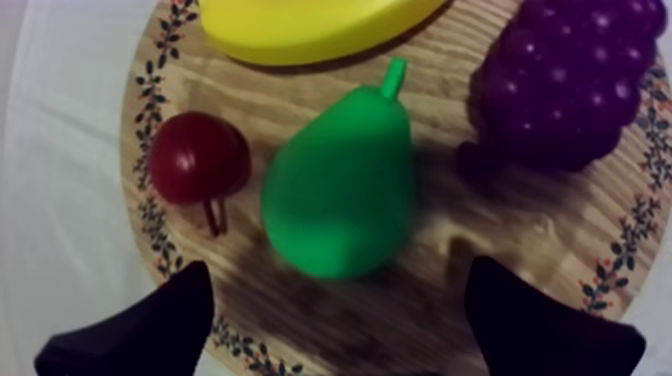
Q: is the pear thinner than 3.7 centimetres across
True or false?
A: False
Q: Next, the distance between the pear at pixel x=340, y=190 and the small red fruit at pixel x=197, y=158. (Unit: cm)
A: The estimated distance from the small red fruit to the pear is 8.1 centimetres.
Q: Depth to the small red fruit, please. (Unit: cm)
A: The photo places the small red fruit at a depth of 18.1 centimetres.
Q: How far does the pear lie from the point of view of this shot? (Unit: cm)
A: The z-distance from the camera to the pear is 14.3 centimetres.
